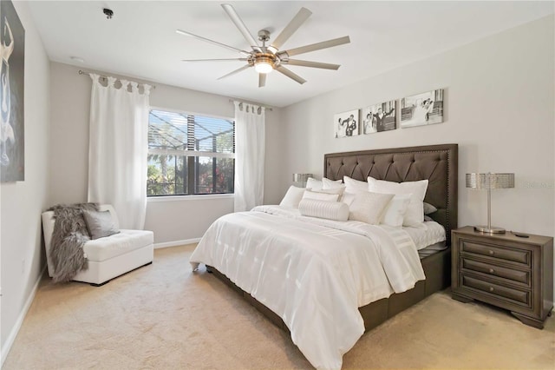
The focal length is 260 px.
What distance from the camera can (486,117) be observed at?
2705 millimetres

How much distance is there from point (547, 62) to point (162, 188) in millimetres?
4916

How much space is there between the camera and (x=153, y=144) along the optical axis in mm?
4180

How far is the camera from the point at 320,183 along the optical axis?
3936mm

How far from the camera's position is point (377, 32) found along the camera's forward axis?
8.50 ft

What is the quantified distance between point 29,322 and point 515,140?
14.9ft

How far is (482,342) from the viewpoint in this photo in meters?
1.87

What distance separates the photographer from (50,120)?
11.1 feet

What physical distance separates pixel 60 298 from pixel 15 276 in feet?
2.26

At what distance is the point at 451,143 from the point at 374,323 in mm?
2200

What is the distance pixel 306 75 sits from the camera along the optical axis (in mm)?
3768

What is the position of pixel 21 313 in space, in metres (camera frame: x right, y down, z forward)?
(-2.03, 1.01, 2.05)

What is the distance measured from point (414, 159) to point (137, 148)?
3874mm

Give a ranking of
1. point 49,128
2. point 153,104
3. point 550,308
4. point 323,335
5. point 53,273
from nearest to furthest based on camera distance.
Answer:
point 323,335, point 550,308, point 53,273, point 49,128, point 153,104

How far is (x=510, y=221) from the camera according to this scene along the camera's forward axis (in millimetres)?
2545

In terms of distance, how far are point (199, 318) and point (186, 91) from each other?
11.9 feet

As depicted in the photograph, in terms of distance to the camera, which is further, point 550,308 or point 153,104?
point 153,104

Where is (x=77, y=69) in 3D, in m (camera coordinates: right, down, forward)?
(-2.73, -1.58, 3.54)

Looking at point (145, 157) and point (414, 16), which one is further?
point (145, 157)

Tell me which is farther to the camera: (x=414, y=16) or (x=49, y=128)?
(x=49, y=128)

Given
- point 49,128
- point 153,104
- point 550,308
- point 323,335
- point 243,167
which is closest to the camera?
point 323,335

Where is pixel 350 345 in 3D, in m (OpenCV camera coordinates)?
(0.45, 0.99, 1.60)

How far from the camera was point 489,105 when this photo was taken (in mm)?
2676
